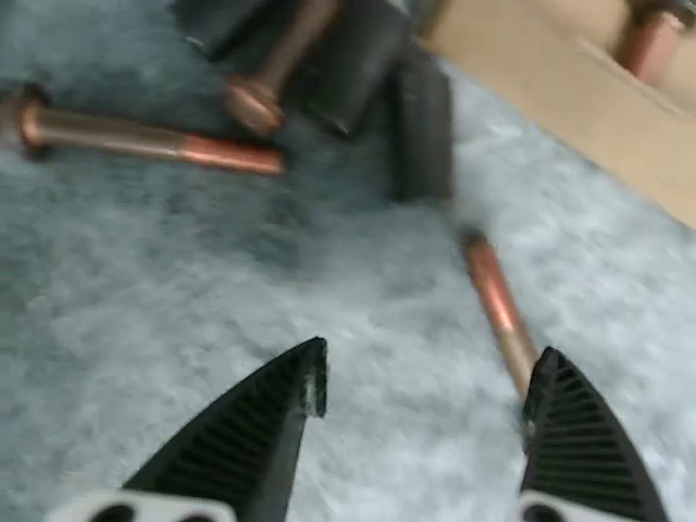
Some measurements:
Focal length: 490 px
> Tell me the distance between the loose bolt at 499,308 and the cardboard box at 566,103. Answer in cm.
6.0 centimetres.
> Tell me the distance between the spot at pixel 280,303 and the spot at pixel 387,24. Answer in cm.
8.5 centimetres.
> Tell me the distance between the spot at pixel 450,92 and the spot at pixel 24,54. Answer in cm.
12.1 centimetres.
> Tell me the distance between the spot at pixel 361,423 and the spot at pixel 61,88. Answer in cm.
13.3 centimetres.
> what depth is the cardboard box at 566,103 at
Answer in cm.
12.7 centimetres.
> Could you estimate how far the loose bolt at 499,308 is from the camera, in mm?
149 millimetres.
